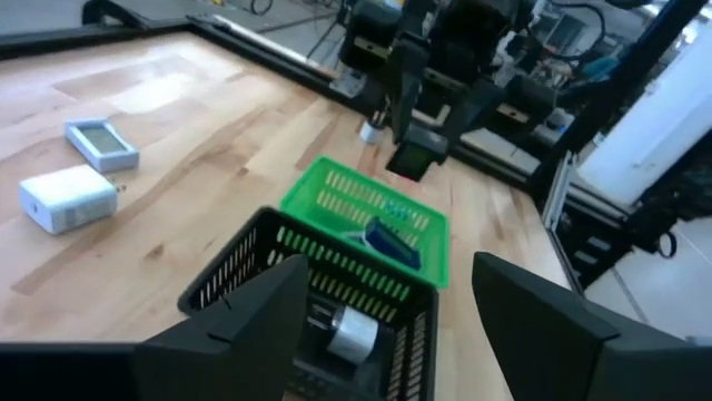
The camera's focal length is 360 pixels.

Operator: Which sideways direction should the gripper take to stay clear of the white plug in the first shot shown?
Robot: Right
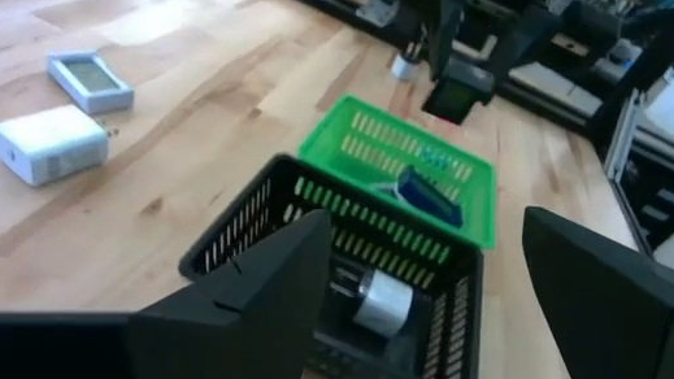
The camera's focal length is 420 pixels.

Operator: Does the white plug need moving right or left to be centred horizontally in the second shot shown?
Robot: Right
